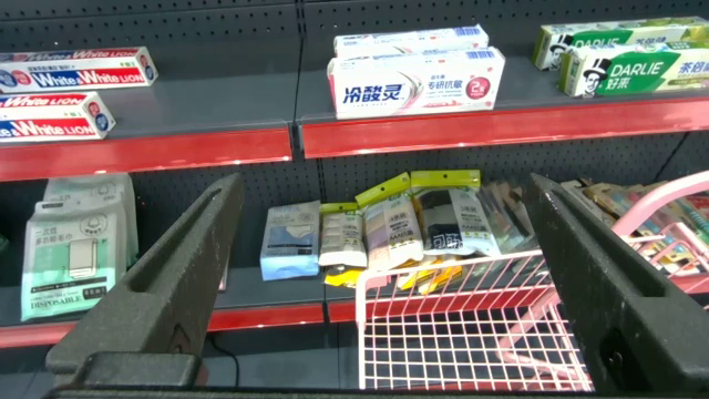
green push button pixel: Green push button not found.
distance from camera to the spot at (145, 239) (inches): 34
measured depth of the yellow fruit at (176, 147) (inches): Yellow fruit not found.
